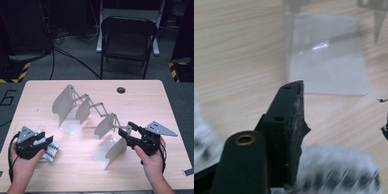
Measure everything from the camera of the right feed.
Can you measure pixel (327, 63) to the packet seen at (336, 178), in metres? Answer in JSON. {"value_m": 0.149}
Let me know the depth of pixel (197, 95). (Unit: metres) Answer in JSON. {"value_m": 0.244}
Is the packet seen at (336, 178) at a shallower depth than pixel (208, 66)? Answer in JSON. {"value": true}
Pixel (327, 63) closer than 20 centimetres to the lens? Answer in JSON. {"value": false}
